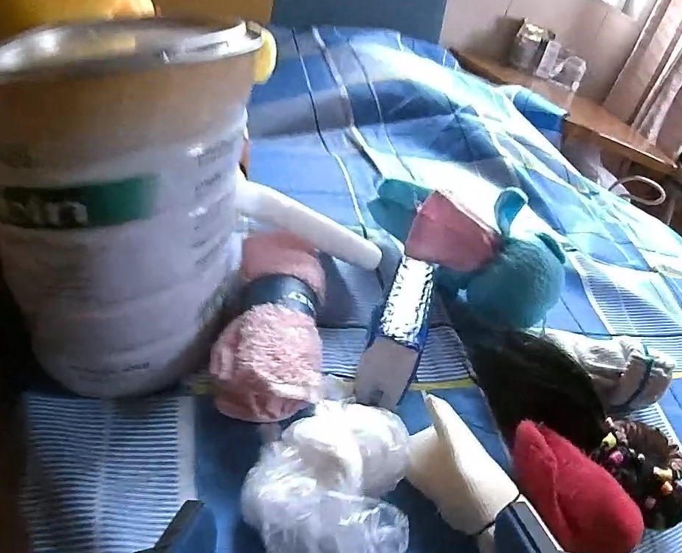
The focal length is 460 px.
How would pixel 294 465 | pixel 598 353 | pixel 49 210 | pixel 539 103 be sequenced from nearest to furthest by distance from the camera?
pixel 49 210 → pixel 294 465 → pixel 598 353 → pixel 539 103

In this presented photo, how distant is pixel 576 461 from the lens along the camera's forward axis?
0.648ft

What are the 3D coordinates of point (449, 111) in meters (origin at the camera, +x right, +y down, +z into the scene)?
(0.134, -0.219, 0.550)

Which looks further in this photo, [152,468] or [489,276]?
[489,276]

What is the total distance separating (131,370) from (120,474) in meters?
0.050

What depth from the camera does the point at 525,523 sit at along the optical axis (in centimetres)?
8.5

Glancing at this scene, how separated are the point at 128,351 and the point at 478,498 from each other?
0.560ft

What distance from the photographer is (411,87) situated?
567mm

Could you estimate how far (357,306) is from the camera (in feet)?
0.967

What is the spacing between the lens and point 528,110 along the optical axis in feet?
2.908

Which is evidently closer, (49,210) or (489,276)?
(49,210)

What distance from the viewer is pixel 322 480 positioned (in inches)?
6.39

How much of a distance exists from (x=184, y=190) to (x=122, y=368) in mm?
92

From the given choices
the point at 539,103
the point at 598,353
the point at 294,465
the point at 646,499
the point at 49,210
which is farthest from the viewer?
the point at 539,103

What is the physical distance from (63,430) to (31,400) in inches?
1.14

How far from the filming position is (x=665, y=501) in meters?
0.187

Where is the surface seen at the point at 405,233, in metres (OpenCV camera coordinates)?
(0.045, -0.031, 0.319)

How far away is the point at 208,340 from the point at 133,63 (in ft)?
0.490

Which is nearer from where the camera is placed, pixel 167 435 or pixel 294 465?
pixel 294 465

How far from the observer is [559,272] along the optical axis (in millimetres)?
291

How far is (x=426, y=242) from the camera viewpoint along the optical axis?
1.002 feet

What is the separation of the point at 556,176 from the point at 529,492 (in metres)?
0.487

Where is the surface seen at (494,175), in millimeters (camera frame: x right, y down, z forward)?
(176, -124, 501)
